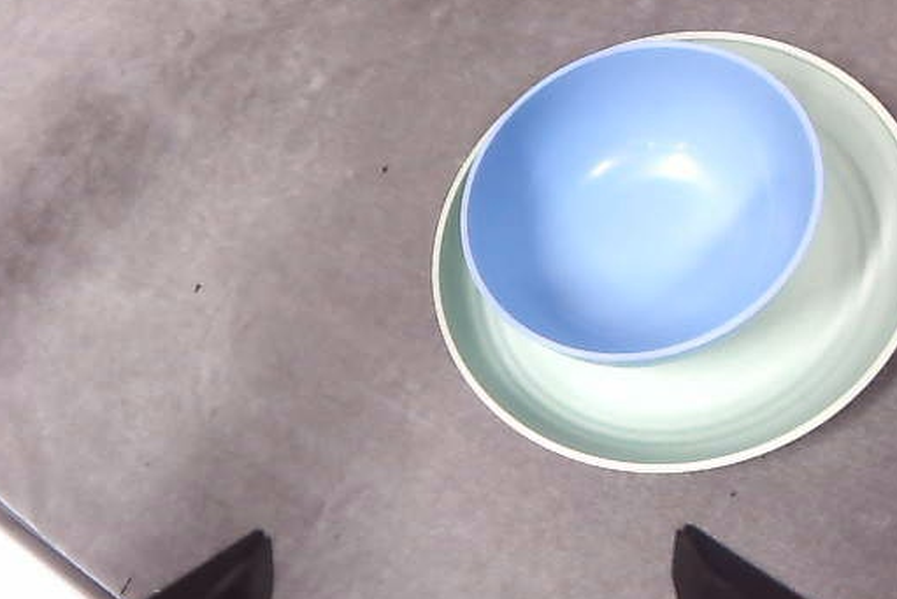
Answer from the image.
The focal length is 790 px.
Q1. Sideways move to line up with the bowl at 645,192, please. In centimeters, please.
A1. 8 cm right

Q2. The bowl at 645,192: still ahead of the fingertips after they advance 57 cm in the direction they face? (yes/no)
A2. no

